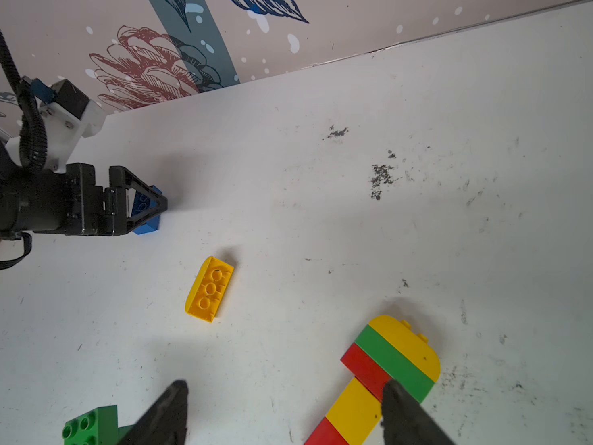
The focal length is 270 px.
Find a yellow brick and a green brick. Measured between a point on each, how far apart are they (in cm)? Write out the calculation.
Yellow brick: pixel (355, 412), depth ≈ 21.8 cm
Green brick: pixel (371, 341), depth ≈ 23.4 cm
Difference across the image ≈ 5.0 cm
Depth difference = 23.4 − 21.8 = 1.6 cm
Straight-line distance = √(difference across the image² + depth difference²) = √(5.0² + 1.6²) = 5.2 cm
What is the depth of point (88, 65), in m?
0.507
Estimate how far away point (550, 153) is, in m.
0.286
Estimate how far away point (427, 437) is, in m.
0.069
